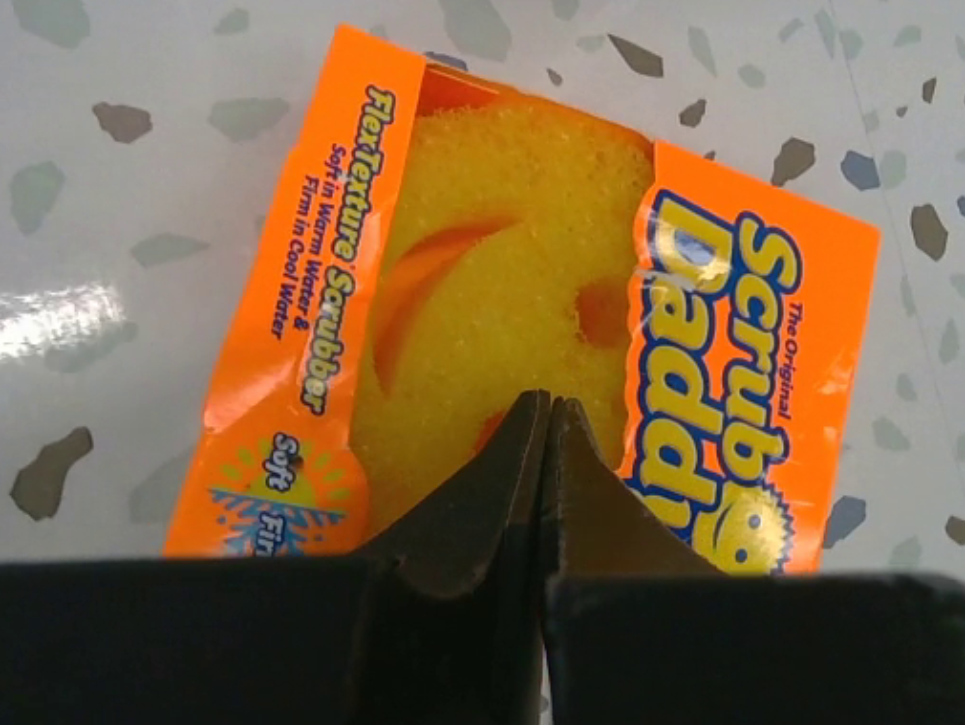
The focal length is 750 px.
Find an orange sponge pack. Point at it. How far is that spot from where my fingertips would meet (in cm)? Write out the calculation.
Where the fingertips would meet: pixel (549, 410), depth ≈ 14.8 cm
Orange sponge pack: pixel (474, 243), depth ≈ 14.6 cm
Ahead = object depth − fingertip depth = 14.6 − 14.8 = -0.2 cm
Right of the fingertips ≈ -1.5 cm
Down from the fingertips ≈ -3.3 cm
Total distance = √(ahead² + right² + down²) = √((-0.2)² + (-1.5)² + (-3.3)²) = 3.6 cm
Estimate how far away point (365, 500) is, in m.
0.13
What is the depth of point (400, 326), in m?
0.14
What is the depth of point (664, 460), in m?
0.15
